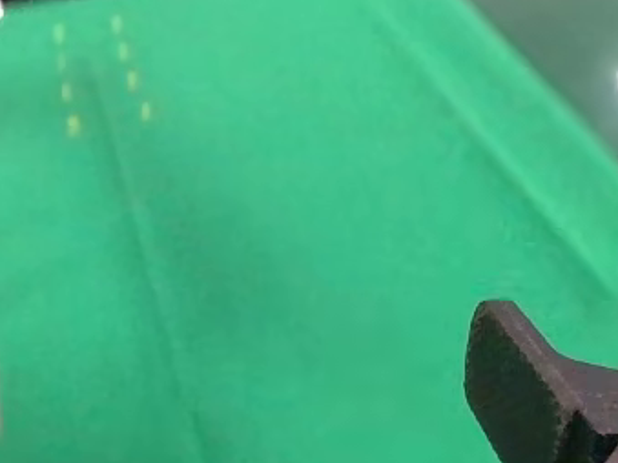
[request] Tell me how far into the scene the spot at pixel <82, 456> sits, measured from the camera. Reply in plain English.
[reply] It's 49.4 cm away.
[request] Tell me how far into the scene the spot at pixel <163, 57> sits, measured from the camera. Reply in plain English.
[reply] It's 82.2 cm away.
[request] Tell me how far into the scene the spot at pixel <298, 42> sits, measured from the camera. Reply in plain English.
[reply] It's 82.8 cm away.
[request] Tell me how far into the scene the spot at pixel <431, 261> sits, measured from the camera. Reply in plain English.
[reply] It's 61.5 cm away.
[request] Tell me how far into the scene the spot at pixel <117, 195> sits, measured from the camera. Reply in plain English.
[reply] It's 67.4 cm away.
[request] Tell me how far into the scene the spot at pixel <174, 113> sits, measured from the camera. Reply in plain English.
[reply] It's 75.5 cm away.
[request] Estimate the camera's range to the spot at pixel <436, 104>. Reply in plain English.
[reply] Looks like 74.5 cm.
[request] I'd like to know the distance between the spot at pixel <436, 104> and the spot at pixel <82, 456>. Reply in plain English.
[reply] About 44.1 cm, straight-line.
